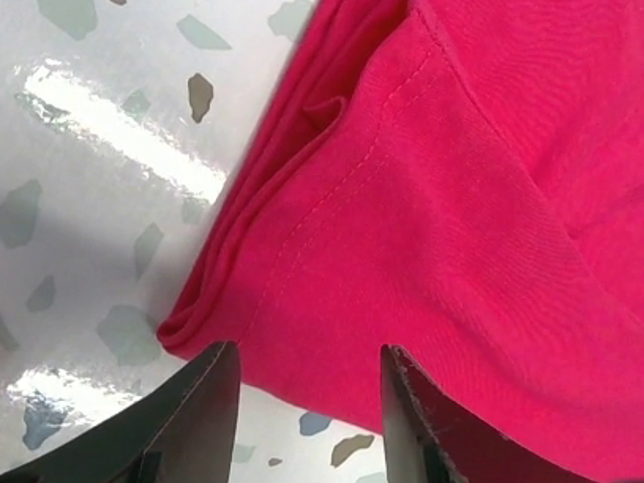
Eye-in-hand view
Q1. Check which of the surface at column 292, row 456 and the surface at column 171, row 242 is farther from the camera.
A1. The surface at column 292, row 456.

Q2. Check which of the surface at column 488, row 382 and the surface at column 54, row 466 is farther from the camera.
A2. The surface at column 488, row 382.

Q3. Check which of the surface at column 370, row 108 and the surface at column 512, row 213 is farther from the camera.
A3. The surface at column 512, row 213.

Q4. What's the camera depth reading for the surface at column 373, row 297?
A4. 0.209 metres.

